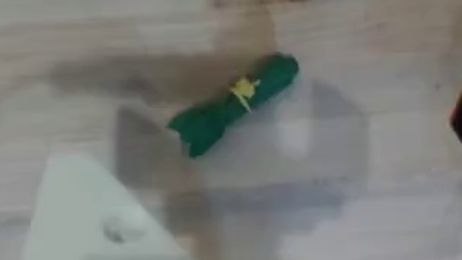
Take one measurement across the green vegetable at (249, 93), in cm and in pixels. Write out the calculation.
Real size ≈ 10.6 cm
Edge pixels: (181, 140), (297, 61)
Size in the image = √((297 - 181)² + (140 - 61)²) = 140 px
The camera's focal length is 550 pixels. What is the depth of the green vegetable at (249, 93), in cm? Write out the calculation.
Depth = focal length × real size / size in the image = 550 × 10.6 / 140 = 41.6 cm
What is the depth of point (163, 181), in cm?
41.3
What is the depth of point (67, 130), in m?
0.41
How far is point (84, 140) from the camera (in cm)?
41.2
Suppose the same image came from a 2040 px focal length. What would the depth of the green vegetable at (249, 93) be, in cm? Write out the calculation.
Depth = focal length × real size / size in the image = 2040 × 10.6 / 140 = 154.5 cm
